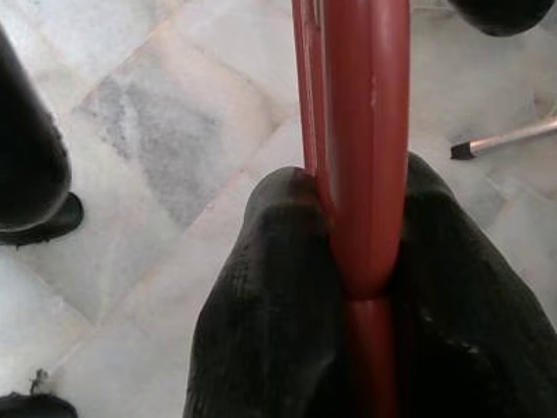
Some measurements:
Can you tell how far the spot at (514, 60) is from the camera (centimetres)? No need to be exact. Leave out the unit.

95

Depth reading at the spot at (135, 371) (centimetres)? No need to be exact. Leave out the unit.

71

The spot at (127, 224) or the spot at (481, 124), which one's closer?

spot at (127, 224)

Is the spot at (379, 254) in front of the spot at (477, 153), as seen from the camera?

yes

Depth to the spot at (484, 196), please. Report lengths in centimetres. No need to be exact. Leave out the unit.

87

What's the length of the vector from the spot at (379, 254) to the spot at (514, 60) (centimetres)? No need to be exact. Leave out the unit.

101

